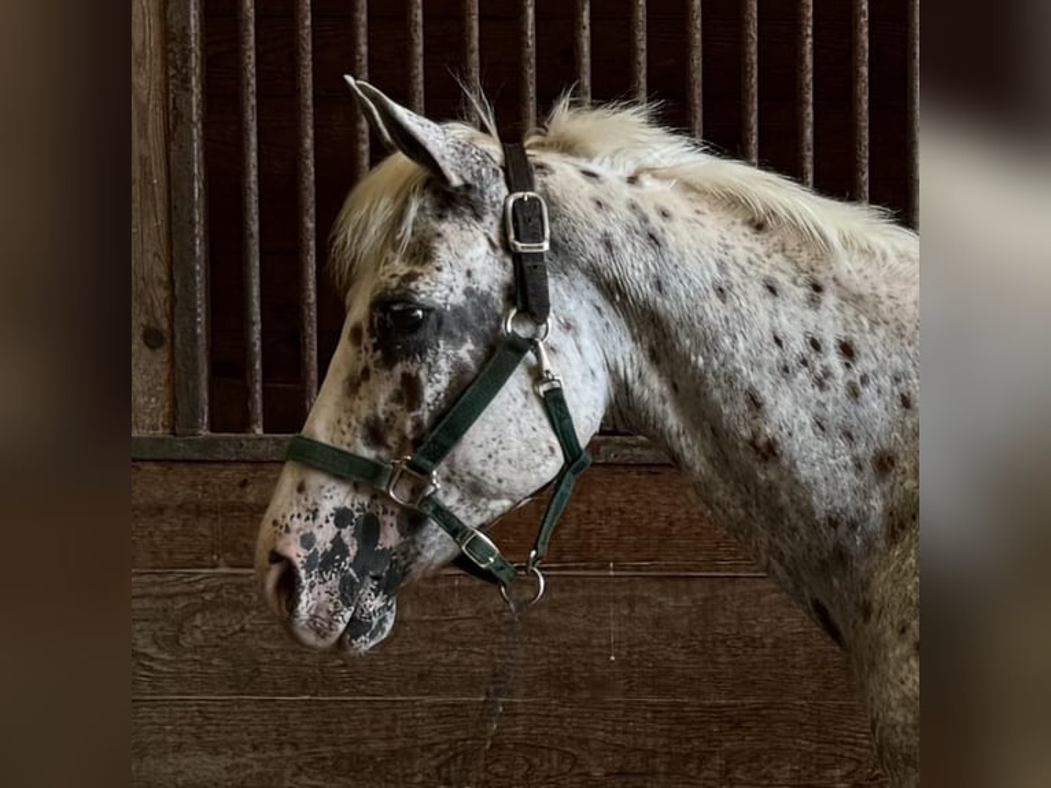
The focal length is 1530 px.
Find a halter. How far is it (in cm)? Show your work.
Location: (472, 404)
Endpoints: (456, 560), (522, 148)
Span in the image = sqrt((522 - 456)^2 + (560 - 148)^2) = 417 px
True span ≈ 46.0 cm
Distance from the camera = focal length * true span / span in the image = 1530 * 46.0 / 417 = 168.8 cm
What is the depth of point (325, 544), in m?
1.69
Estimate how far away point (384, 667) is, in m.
2.30
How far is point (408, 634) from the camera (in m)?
2.31
